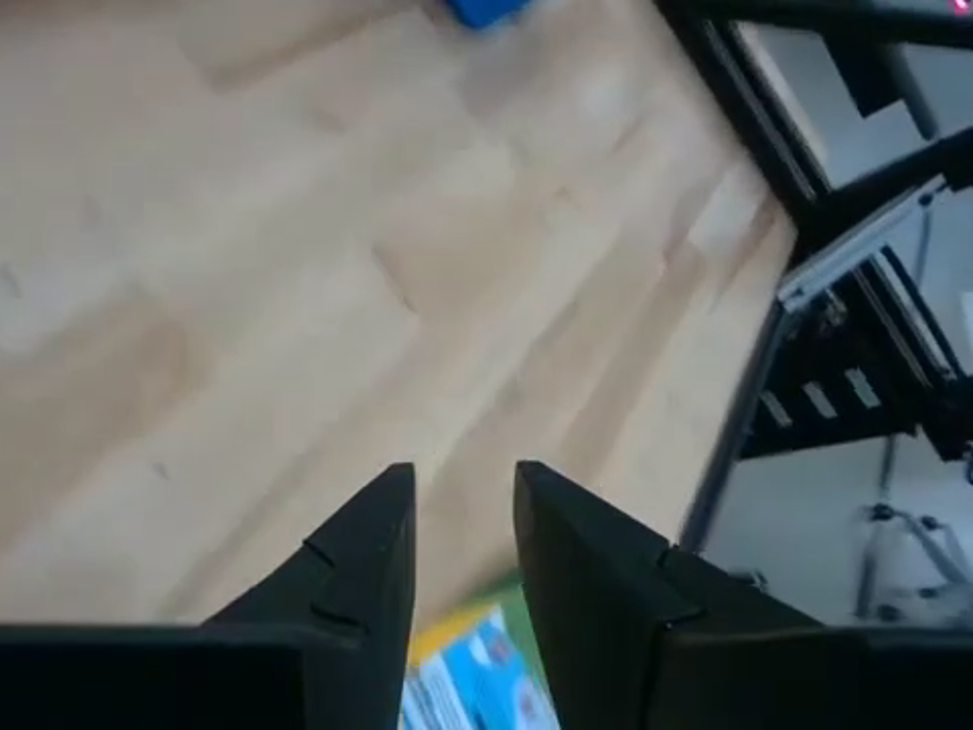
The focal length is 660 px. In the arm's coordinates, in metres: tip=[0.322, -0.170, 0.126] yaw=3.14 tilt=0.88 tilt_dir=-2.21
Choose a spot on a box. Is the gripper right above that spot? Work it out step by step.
Box: pixel (469, 660)
Spot straight below the gripper: (192, 536)
Error right in the image ≈ 0.096 m
Error up in the image ≈ -0.042 m
Image right, in the arm's axes = (cos(yaw), sin(yaw)) = (cos(3.14), sin(3.14)) = (-1.000, 0.002)
Image up, in the arm's axes = (-sin(yaw), cos(yaw)) = (-0.002, -1.000)
Move = error right · image right + error up · image up = 0.096 · (-1.000, 0.002) + (-0.042) · (-0.002, -1.000) = (-0.096, 0.042) m
New position = tip + move = (0.322, -0.170) + (-0.096, 0.042) = (0.226, -0.128) m
Length of the move = √((-0.096)² + 0.042²) = 0.105 m
Lined up (within 0.02 m)? 0.105 ≥ 0.02, so no
